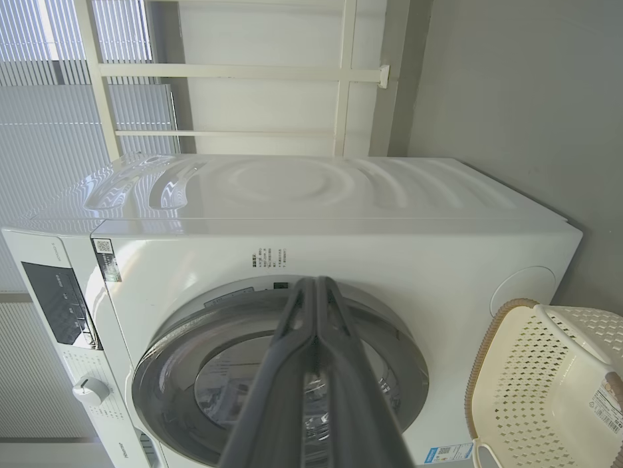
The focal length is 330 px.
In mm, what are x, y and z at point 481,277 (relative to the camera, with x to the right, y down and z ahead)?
(237, 61, 454)

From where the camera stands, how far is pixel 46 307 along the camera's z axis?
443mm

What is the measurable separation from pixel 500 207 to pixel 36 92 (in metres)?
1.25

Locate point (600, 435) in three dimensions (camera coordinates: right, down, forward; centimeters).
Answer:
(39.8, 27.7, 43.4)

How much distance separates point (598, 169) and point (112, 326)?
2.300ft

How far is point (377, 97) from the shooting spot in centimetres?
104.3

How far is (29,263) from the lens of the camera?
0.41m

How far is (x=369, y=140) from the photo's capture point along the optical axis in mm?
1115

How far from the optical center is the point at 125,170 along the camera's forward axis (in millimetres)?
567

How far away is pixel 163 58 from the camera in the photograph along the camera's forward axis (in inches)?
37.55

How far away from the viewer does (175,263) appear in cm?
40.5

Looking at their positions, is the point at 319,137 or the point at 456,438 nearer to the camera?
the point at 456,438

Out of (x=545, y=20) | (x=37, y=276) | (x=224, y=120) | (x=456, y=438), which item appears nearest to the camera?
(x=37, y=276)

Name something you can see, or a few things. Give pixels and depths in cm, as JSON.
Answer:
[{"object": "machine", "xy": [347, 195], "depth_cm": 50.3}]

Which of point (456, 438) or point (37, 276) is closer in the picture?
point (37, 276)

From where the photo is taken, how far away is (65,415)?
1.64 metres

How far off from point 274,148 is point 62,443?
2059 millimetres

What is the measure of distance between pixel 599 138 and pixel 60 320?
0.79m
